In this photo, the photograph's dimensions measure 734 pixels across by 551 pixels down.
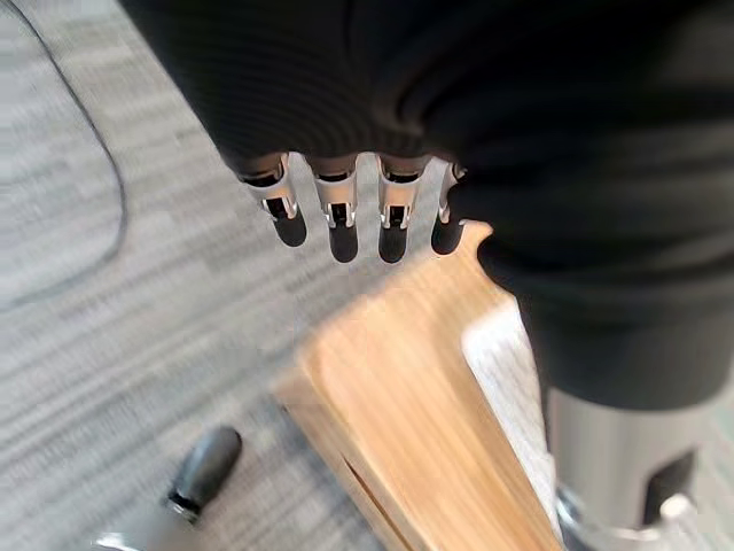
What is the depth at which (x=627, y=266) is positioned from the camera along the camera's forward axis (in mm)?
46

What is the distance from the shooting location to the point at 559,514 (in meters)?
0.068

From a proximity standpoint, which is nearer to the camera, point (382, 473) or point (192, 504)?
point (382, 473)

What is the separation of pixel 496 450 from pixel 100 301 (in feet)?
1.876

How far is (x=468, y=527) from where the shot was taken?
0.179m

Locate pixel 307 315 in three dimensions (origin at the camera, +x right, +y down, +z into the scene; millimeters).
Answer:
(-114, 31, 608)

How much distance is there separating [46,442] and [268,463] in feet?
0.929

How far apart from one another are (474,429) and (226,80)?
0.607ft

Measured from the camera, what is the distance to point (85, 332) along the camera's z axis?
0.506 m

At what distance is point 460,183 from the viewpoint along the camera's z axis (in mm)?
62

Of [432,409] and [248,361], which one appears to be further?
[248,361]

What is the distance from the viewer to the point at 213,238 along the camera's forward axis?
59.0 centimetres

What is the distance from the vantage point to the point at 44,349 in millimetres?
486

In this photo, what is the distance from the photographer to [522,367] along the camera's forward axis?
0.554 ft

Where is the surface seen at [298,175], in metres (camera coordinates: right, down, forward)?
(-0.141, -0.226, 0.664)

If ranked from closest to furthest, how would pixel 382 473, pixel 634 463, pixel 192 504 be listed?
pixel 634 463 < pixel 382 473 < pixel 192 504

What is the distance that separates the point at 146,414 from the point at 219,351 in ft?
0.406

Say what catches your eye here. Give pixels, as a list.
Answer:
- wooden stand (413, 402)
